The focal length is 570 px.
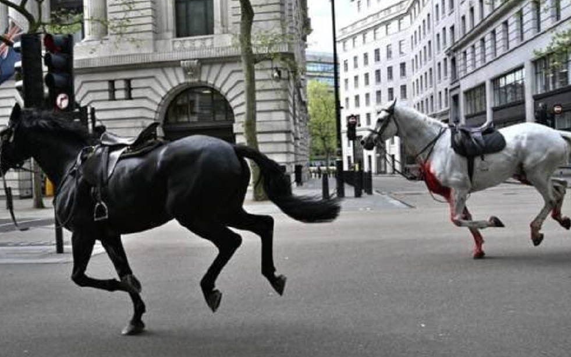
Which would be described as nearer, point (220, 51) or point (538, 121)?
point (538, 121)

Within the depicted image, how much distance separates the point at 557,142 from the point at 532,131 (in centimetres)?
33

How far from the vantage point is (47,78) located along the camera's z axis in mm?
8400

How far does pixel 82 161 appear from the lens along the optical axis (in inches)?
190

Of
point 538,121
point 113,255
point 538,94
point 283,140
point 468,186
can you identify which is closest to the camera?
point 113,255

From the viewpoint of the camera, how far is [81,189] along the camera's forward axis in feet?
15.4

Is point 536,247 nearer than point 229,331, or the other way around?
point 229,331

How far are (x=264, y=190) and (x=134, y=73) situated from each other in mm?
25656

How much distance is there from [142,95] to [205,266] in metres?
22.5

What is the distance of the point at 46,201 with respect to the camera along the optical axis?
27071mm

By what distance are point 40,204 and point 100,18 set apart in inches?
442

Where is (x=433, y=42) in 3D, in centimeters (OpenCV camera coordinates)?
(1692, -1554, 6472)

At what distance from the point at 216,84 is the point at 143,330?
79.9 feet

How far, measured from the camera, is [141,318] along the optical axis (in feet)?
15.8

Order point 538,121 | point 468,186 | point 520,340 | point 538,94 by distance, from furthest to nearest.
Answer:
point 538,94
point 538,121
point 468,186
point 520,340

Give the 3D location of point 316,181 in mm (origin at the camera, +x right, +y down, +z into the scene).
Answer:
(2190, 240, 40401)

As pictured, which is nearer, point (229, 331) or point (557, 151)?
point (229, 331)

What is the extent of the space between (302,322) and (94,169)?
84.4 inches

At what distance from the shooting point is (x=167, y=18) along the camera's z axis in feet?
95.0

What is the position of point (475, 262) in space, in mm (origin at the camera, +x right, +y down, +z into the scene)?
(2355, 1039, 7091)

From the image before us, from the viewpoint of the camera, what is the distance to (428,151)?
298 inches

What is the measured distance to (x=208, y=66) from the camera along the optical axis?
28.2 metres

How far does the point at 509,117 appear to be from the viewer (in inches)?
1662
